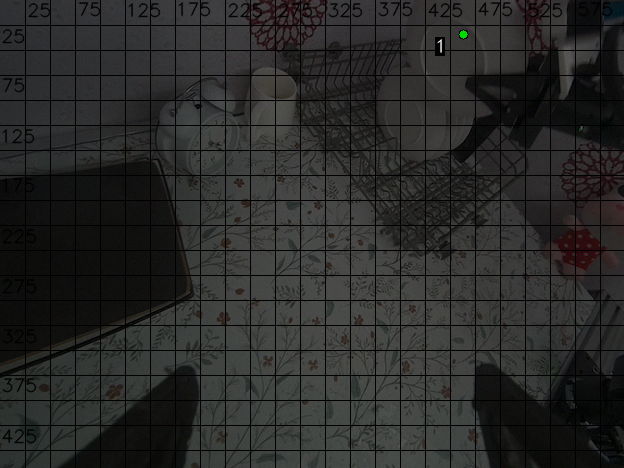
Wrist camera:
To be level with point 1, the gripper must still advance 13.2in.
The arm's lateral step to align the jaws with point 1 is 5.5in right.
